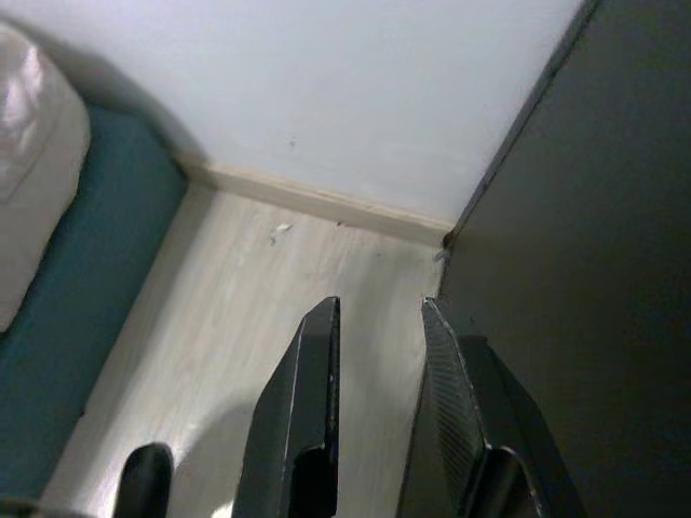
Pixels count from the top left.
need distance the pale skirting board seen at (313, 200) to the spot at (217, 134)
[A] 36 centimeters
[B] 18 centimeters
B

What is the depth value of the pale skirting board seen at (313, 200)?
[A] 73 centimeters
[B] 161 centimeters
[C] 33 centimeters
A

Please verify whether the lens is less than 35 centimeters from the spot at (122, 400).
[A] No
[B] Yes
A

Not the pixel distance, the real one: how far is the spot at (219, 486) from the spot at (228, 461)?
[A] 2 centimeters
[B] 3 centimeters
B

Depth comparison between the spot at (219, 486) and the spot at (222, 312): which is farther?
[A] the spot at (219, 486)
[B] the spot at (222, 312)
B

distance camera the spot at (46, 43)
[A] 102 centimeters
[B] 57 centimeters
B

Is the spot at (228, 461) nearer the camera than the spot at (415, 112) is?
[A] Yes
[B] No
B

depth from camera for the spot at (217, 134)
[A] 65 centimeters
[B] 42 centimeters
A

